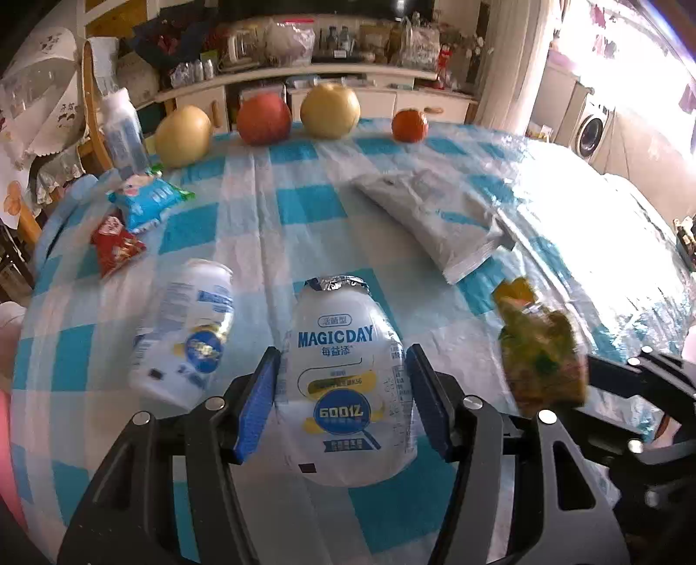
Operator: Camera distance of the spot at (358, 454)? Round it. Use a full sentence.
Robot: Measured from the camera, the spot at (358, 454) is 9 centimetres away.
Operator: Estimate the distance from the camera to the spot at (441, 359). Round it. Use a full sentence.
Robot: The spot at (441, 359) has a depth from the camera of 15 centimetres.
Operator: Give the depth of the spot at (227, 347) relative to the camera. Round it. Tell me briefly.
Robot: The depth of the spot at (227, 347) is 14 centimetres.
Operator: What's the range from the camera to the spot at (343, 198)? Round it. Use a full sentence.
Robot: The spot at (343, 198) appears at a camera distance of 23 centimetres.
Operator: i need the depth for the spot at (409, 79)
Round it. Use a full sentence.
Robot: From the viewpoint of this photo, the spot at (409, 79) is 112 centimetres away.
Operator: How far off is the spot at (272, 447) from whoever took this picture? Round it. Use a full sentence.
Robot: As far as I can tell, the spot at (272, 447) is 11 centimetres from the camera.
